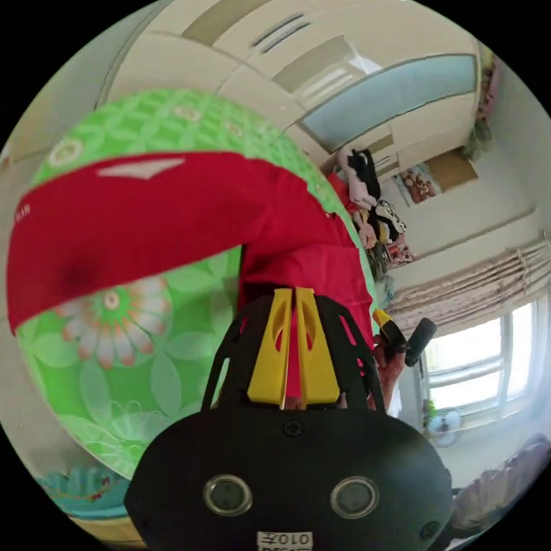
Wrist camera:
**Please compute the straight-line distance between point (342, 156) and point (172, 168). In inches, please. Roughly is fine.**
63 in

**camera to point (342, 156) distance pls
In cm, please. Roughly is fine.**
136 cm

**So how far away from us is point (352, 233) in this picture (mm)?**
1019 mm

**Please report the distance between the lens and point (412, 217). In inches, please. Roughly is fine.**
84 in

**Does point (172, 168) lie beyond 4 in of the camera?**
yes

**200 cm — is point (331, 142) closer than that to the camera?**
yes

